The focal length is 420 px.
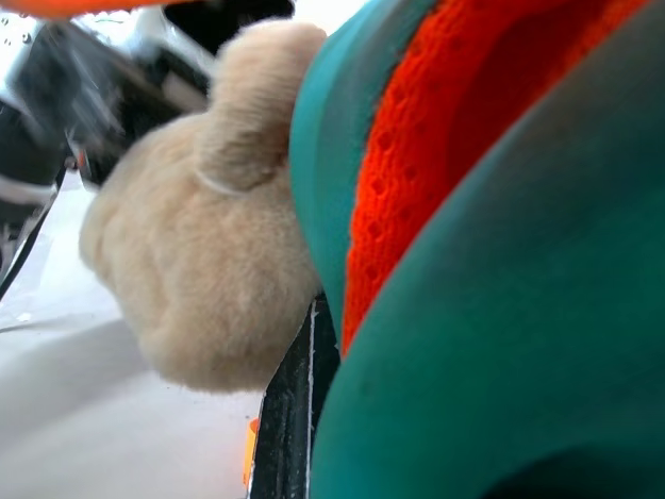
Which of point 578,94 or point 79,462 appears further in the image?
point 79,462

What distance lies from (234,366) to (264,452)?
0.090 ft

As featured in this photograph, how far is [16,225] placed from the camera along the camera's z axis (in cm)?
24.5

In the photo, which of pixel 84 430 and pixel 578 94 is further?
pixel 84 430

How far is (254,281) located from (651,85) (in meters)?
0.067

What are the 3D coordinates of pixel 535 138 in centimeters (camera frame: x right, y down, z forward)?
(2.1, -1.2, 4.4)

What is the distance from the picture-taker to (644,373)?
0.039 meters

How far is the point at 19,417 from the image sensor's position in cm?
26.6

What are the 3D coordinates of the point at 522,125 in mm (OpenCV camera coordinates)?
(21, -14, 47)

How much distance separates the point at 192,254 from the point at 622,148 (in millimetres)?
76

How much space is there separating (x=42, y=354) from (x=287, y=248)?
321 millimetres

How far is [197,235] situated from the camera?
3.50 inches

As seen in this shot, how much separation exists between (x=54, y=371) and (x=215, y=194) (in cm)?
29.1

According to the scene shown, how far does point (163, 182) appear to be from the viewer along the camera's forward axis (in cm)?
9.6

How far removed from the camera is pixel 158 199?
0.313 ft

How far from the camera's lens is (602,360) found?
4.0 cm

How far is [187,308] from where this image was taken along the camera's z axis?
0.087 meters

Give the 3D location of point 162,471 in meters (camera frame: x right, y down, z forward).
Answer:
(-0.098, 0.128, 0.236)

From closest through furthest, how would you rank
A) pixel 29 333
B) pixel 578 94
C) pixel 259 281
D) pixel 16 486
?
1. pixel 578 94
2. pixel 259 281
3. pixel 16 486
4. pixel 29 333

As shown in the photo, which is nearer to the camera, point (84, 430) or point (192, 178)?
point (192, 178)

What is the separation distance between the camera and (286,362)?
0.073 meters

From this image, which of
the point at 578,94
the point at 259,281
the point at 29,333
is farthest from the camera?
the point at 29,333
